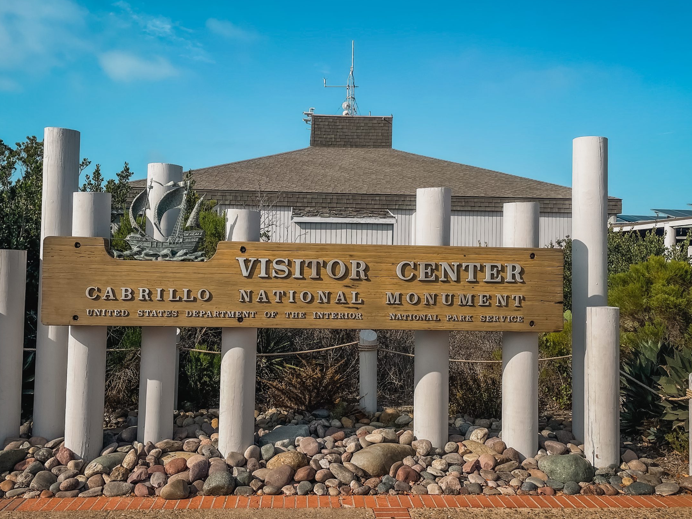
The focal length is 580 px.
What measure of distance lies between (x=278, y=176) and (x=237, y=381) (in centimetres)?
1041

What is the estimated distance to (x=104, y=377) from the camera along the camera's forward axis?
227 inches

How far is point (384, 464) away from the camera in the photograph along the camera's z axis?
17.8ft

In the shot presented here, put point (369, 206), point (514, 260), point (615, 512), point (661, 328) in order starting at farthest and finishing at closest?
point (369, 206) > point (661, 328) > point (514, 260) > point (615, 512)

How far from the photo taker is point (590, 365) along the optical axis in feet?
18.7

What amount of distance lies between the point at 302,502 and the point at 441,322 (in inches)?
82.5

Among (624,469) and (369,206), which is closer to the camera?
(624,469)

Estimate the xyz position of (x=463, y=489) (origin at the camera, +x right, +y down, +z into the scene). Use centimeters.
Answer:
(102, 202, 516)

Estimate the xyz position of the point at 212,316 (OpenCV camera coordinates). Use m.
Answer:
(-1.29, 0.55, 5.51)

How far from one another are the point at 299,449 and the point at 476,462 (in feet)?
5.69

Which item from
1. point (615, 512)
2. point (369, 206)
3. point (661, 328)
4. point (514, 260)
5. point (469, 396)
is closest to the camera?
point (615, 512)

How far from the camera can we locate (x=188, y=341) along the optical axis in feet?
27.2

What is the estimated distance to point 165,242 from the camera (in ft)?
18.4

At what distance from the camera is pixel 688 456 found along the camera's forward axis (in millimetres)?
5950

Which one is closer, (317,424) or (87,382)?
(87,382)

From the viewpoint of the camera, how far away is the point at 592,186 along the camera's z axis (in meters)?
6.08

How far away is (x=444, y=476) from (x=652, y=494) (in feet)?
5.85

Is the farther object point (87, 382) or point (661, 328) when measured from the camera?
point (661, 328)

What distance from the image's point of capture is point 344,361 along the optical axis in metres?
8.08

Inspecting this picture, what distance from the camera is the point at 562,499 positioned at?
5.07 meters

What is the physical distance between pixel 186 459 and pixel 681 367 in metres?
5.10

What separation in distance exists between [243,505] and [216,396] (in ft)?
10.1

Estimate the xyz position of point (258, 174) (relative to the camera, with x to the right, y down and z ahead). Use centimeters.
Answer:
(-240, -233, 1558)
